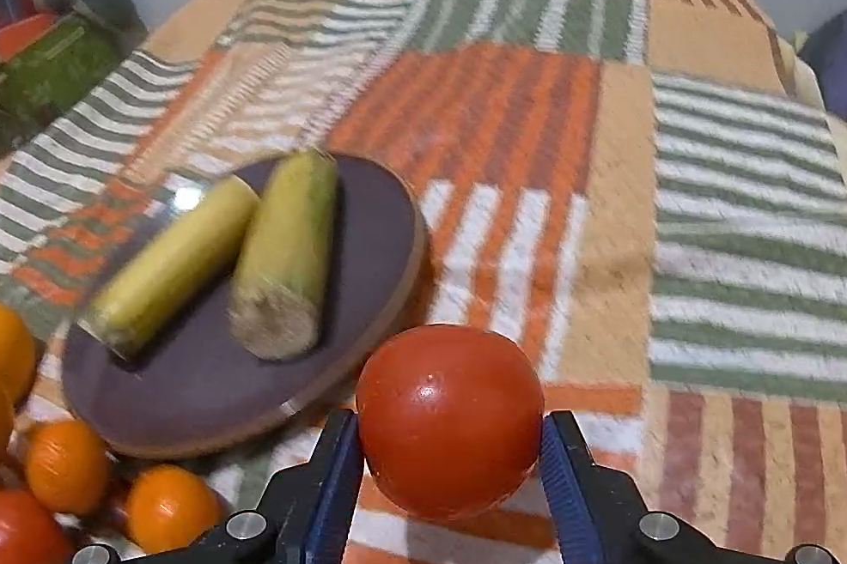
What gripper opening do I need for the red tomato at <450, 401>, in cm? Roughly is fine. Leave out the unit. 4
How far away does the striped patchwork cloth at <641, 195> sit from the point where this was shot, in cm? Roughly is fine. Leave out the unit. 25
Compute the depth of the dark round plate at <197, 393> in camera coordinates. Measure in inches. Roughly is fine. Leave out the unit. 8
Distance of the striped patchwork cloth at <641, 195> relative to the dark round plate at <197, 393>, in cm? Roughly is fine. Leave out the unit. 22
